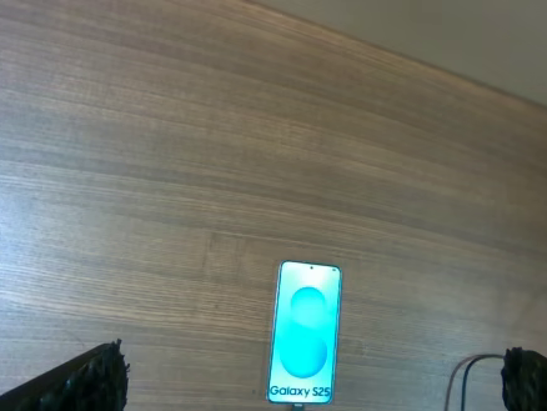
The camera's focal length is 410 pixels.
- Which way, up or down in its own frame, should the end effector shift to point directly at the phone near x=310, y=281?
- down
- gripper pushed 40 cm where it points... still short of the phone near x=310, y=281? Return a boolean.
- false
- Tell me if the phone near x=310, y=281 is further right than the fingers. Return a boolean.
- false
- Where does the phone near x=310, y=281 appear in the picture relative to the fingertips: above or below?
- above
